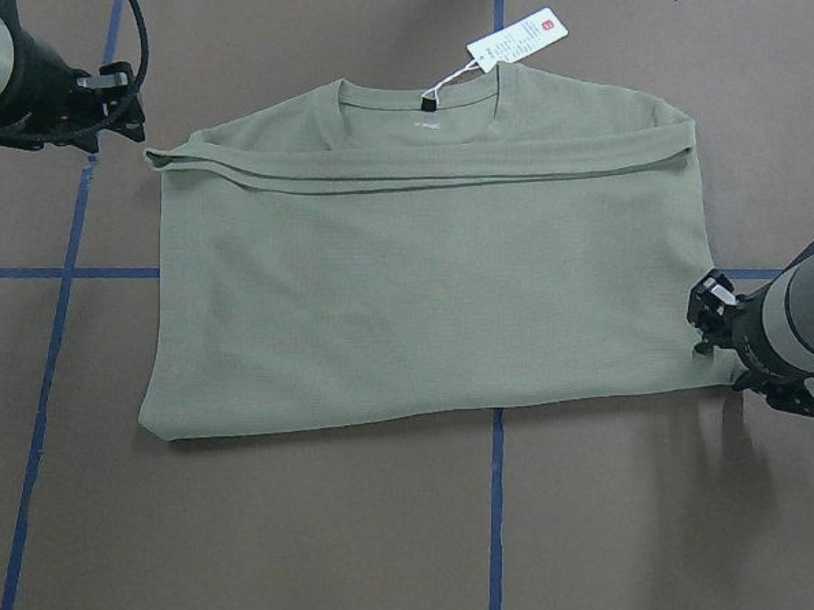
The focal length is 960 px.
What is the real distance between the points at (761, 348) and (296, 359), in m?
0.405
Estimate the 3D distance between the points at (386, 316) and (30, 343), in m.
0.322
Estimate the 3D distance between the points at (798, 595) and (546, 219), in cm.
40.7
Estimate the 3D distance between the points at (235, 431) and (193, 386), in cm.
5.4
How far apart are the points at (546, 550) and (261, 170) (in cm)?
45.5
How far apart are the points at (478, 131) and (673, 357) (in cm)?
30.4
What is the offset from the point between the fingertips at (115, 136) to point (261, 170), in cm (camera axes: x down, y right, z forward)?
0.4, 9.5, 10.8
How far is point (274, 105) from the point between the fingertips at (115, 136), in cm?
18.9
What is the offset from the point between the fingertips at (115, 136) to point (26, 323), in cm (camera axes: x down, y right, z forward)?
15.5, -10.7, 6.1
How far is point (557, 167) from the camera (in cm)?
93.1
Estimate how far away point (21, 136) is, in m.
0.678
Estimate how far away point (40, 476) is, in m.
0.824
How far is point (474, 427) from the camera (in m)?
0.846
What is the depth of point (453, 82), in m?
0.974
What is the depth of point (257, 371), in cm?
83.5
